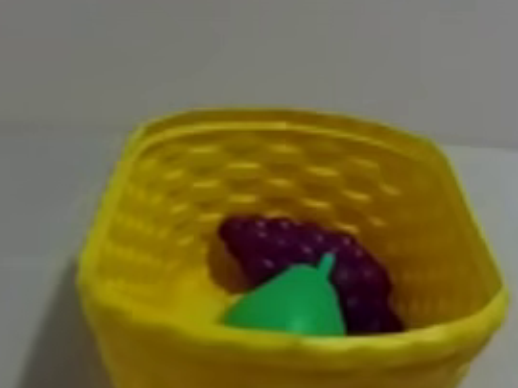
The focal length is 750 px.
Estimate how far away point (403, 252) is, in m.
0.445
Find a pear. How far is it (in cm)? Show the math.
Pixel: (286, 304)
Opposite edges: (226, 314), (337, 294)
Size in pixels = √((337 − 226)² + (314 − 294)²) = 113 px
Physical size ≈ 5.9 cm
Depth = focal length × physical size / size in pixels = 750 × 5.9 / 113 = 39.2 cm
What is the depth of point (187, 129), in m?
0.461
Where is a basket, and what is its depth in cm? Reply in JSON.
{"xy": [213, 367], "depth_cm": 27.7}
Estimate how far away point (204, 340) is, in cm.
27.0
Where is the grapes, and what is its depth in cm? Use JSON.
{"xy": [359, 277], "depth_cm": 43.5}
